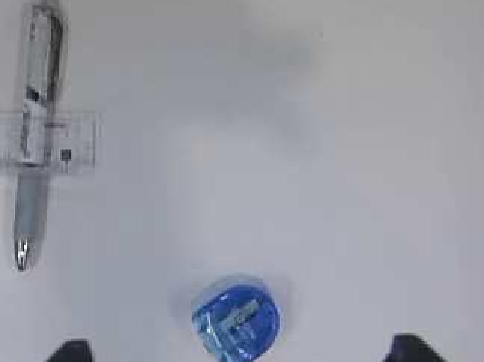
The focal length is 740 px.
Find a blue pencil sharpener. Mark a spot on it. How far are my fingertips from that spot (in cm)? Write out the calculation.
Where the fingertips would meet: at (234, 358), depth: about 12.1 cm
Blue pencil sharpener: at (236, 326), depth: about 36.1 cm
Forward = object depth - fingertip depth = 36.1 - 12.1 = 24.0 cm
Right of the fingertips: about -0.1 cm
Down from the fingertips: about 3.5 cm
Total distance = sqrt(forward^2 + right^2 + down^2) = sqrt(24.0^2 + (-0.1)^2 + 3.5^2) = 24.3 cm
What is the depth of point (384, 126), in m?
0.383
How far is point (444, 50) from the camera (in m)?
0.385
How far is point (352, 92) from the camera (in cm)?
38.5
